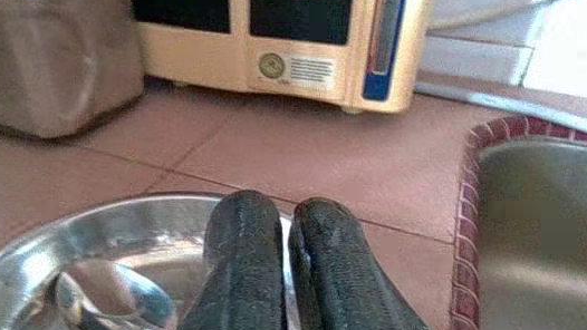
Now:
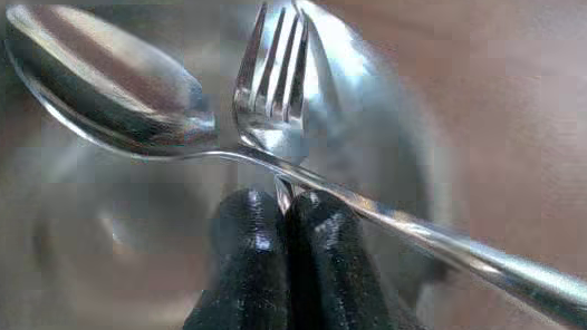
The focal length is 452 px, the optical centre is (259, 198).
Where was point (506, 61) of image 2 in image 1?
hidden
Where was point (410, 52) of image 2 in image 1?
hidden
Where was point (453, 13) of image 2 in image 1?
[306, 184]
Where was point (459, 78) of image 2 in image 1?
hidden
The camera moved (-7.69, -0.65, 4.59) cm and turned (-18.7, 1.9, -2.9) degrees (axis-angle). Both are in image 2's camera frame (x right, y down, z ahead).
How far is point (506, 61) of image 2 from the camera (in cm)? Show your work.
In image 1: hidden, so can't triangulate
Depth ≈ 21.5 cm
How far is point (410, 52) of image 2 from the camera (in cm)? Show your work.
In image 1: hidden, so can't triangulate
Depth ≈ 20.8 cm
